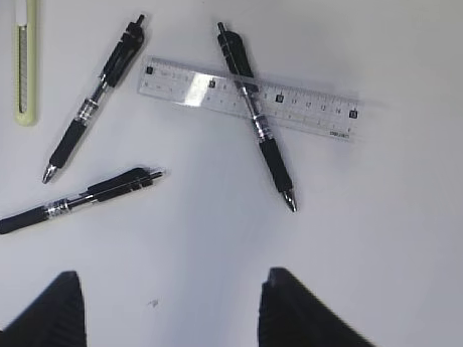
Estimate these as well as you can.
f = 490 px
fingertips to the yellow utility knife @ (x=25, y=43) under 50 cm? Yes
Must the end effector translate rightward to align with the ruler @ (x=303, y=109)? Yes
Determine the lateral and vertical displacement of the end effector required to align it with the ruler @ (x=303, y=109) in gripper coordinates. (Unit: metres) 0.098 m right, 0.025 m down
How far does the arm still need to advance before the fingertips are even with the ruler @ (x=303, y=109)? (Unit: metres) 0.233 m
